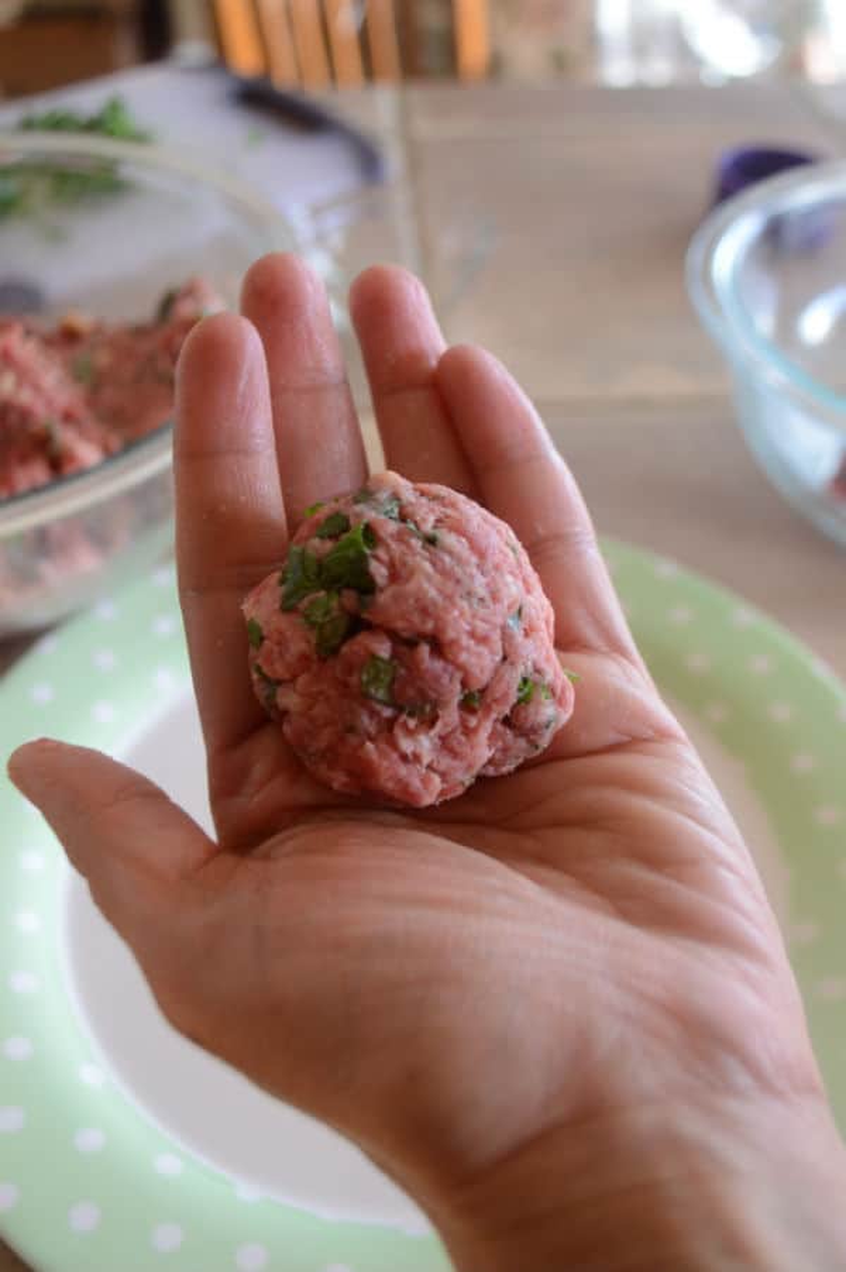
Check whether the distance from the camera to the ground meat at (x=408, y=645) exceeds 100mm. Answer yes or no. Yes
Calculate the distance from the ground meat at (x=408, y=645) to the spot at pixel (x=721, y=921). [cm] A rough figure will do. The straight-line distance between the ground meat at (x=408, y=645) and the spot at pixel (x=721, y=921) is 6cm.
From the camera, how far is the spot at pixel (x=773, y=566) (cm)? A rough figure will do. The spot at pixel (x=773, y=566) lies at roughly 39cm from the camera.
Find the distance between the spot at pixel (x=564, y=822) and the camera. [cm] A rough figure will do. From the lens, the spot at pixel (x=564, y=822) is about 27cm away.
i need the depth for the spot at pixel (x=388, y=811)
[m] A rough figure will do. From the viewpoint of this photo, the spot at pixel (x=388, y=811) is 0.27m away.
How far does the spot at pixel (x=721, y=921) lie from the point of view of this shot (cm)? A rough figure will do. Along the camera's viewing axis, the spot at pixel (x=721, y=921) is 25cm out.
